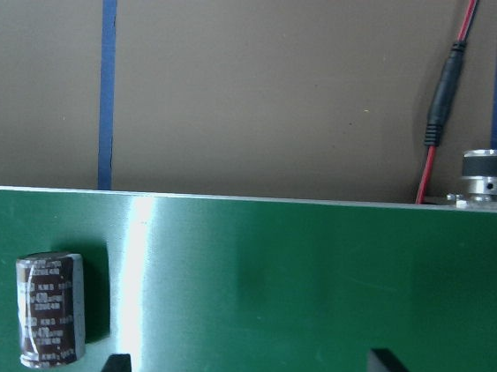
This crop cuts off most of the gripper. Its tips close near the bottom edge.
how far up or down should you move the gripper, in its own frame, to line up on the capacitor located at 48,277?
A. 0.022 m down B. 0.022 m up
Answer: B. 0.022 m up
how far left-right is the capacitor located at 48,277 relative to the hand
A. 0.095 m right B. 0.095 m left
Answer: B. 0.095 m left
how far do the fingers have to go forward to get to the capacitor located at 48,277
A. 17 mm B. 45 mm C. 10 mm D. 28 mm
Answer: B. 45 mm
